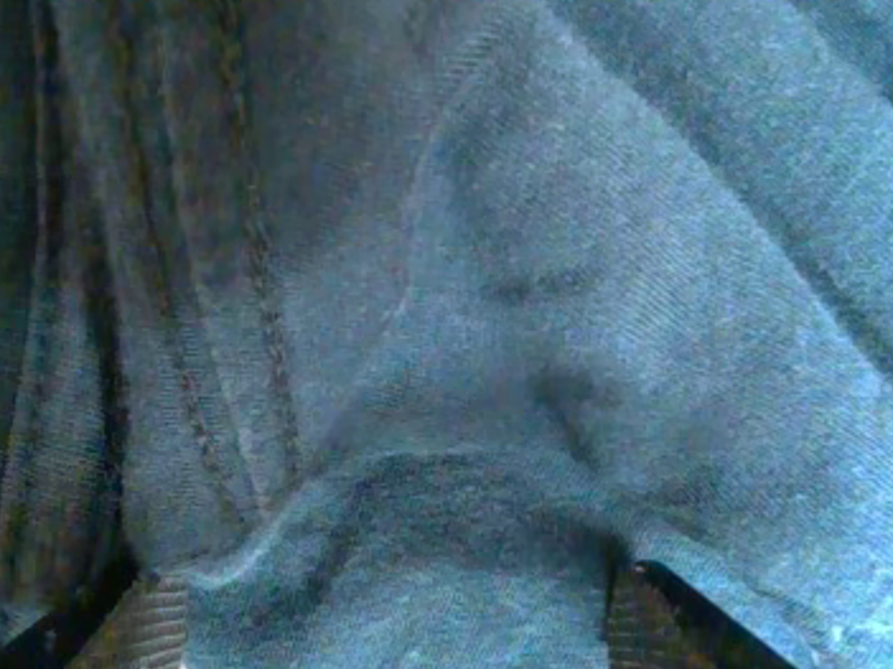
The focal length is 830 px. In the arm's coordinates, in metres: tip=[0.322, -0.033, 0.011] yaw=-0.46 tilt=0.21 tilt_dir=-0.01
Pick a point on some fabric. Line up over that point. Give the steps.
Fabric: at (398, 225)
Spot straight below the gripper: (391, 574)
Offset right in the image ≈ 0.001 m
Offset up in the image ≈ 0.042 m
Image right, in the arm's axes = (cos(yaw), sin(yaw)) = (cos(-0.46), sin(-0.46)) = (0.896, -0.444)
Image up, in the arm's axes = (-sin(yaw), cos(yaw)) = (0.444, 0.896)
Move = offset right * image right + offset up * image up = 0.001 * (0.896, -0.444) + 0.042 * (0.444, 0.896) = (0.020, 0.037) m
Goal = tip + move = (0.322, -0.033) + (0.020, 0.037) = (0.342, 0.004) m
Distance to move = sqrt(0.020^2 + 0.037^2) = 0.042 m
Lined up already (within 0.02 m)? 0.042 >= 0.02, so no
